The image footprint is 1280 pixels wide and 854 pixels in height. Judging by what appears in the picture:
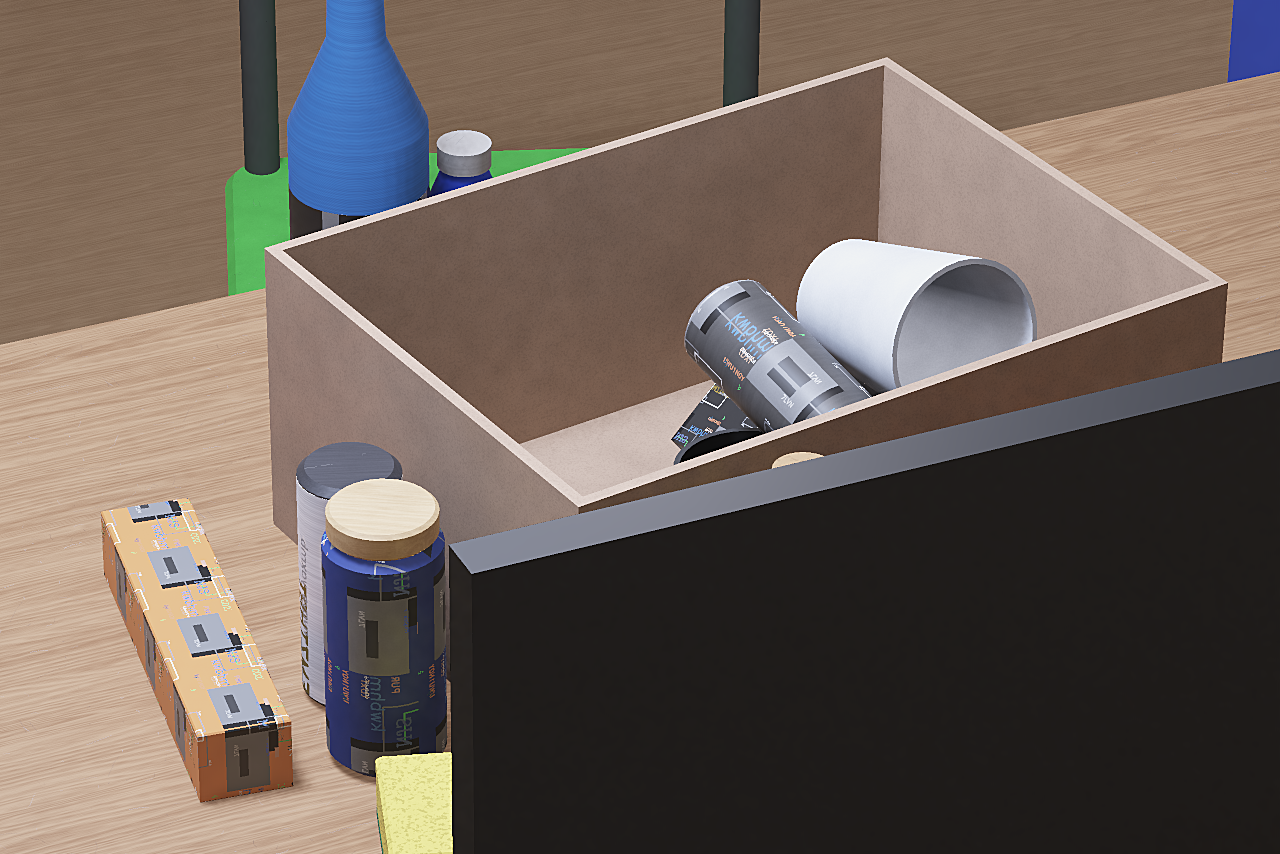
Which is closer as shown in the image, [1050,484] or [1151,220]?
[1050,484]

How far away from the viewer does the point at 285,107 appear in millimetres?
5205

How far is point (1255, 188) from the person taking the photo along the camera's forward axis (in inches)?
123.47

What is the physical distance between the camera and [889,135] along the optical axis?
9.570 ft

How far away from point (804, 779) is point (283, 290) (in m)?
0.896

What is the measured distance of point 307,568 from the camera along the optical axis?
2.617 meters

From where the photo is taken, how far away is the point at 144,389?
292.5cm

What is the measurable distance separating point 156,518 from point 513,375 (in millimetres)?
229

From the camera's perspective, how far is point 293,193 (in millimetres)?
2808

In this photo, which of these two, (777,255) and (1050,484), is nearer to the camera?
(1050,484)

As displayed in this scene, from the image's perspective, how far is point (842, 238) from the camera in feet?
9.654

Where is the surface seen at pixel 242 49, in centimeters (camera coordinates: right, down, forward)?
(-31.0, -29.5, 407.7)

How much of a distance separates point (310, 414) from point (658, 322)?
0.819 ft

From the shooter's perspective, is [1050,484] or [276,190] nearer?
[1050,484]

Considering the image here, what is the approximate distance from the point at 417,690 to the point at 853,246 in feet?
1.145

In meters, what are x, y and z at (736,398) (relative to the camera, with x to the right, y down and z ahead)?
(0.050, -0.015, 2.684)

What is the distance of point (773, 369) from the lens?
104.84 inches
